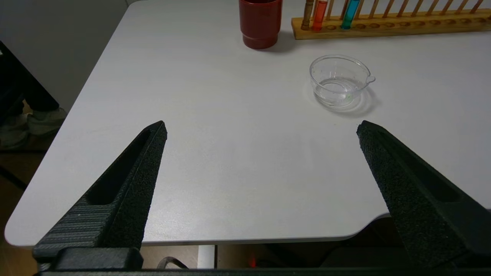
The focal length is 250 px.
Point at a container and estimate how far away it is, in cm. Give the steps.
Pixel: (341, 78)
Endpoints: (322, 56), (354, 99)
Size in the image = sqrt((354 - 322)**2 + (99 - 56)**2) = 54 px
Physical size ~ 8.3 cm
Depth = focal length * physical size / size in the image = 250 * 8.3 / 54 = 38.4 cm
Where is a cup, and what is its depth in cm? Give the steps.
Pixel: (256, 35)
Endpoints: (240, 24), (280, 24)
Size in the image = 280 - 240 = 40 px
Physical size ~ 7.3 cm
Depth = focal length * physical size / size in the image = 250 * 7.3 / 40 = 45.6 cm
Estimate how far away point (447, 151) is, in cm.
31.7
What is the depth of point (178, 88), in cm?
41.5
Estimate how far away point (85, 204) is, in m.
0.075
